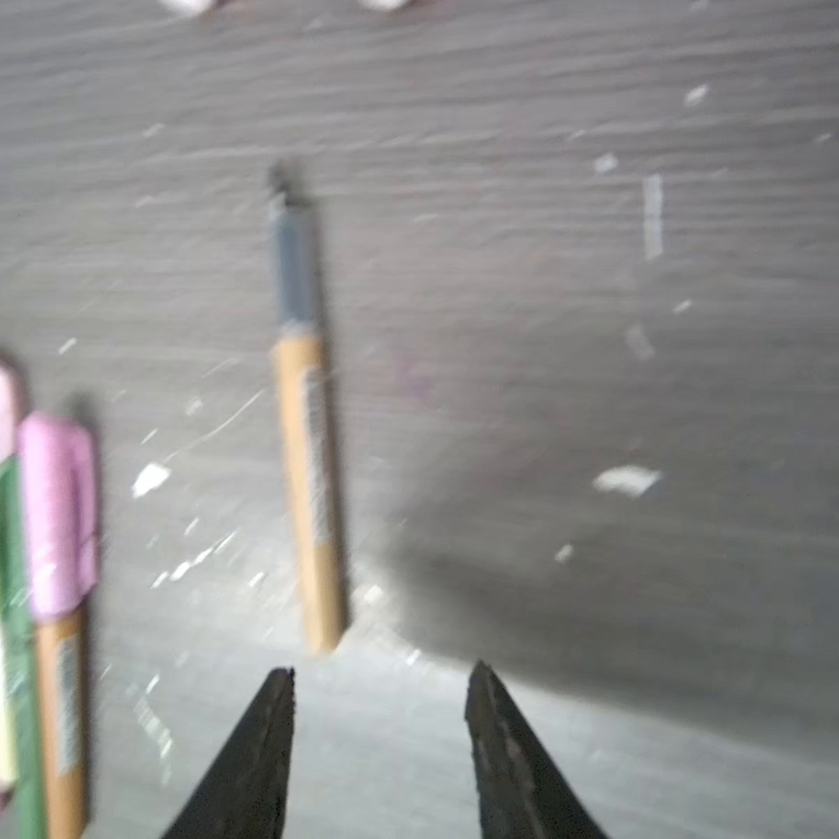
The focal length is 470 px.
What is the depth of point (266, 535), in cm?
13.8
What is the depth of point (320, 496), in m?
0.127
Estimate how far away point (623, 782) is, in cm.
11.7
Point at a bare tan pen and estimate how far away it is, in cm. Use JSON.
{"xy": [310, 493], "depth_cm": 12.6}
